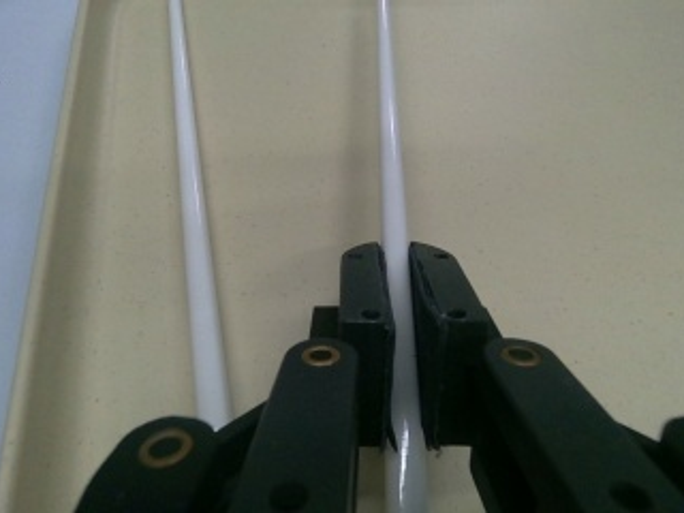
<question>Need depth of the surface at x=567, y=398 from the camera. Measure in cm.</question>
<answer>It's about 6.0 centimeters away.</answer>
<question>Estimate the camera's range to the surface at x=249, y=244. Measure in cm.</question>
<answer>Close to 12.4 centimeters.</answer>
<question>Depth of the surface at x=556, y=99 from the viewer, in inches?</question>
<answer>About 6.6 inches.</answer>
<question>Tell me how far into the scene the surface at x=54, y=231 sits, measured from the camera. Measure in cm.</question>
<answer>Maybe 11.9 centimeters.</answer>
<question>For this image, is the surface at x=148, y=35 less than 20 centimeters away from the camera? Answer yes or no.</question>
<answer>Yes</answer>
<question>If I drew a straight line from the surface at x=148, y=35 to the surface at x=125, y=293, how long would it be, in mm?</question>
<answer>Just about 104 millimeters.</answer>
